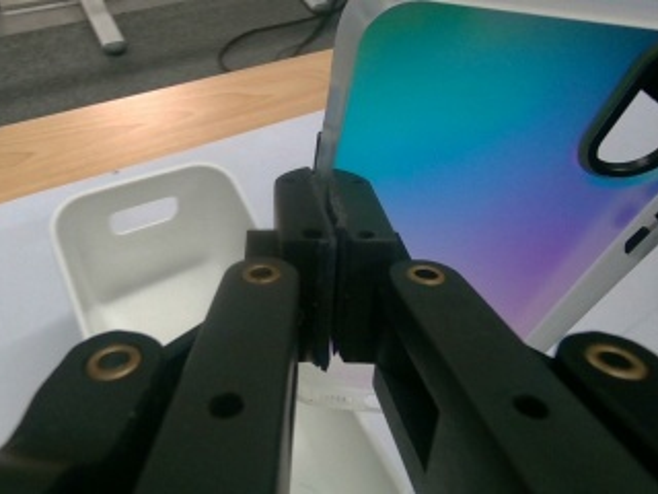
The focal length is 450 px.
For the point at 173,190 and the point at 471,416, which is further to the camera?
the point at 173,190

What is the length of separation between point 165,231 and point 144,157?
0.459 ft

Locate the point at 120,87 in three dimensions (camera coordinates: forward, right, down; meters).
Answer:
(1.289, -0.629, -0.481)

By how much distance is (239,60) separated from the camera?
1457 mm

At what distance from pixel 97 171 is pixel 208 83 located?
0.151 meters

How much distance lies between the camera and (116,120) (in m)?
0.389

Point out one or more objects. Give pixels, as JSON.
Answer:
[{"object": "phone case", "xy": [480, 155]}]

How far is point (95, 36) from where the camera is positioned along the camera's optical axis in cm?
137.6

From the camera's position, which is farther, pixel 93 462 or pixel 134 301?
pixel 134 301

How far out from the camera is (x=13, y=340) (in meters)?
0.257

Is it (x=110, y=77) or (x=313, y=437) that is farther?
(x=110, y=77)

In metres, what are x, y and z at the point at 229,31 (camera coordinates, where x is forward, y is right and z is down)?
(1.545, -0.354, -0.759)

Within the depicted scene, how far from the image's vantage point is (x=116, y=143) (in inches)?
14.81

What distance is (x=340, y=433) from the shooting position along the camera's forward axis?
0.228 metres

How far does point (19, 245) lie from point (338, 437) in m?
0.246

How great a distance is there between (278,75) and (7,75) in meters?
1.198

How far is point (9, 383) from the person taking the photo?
0.245 meters

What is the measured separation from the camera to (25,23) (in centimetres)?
133.6
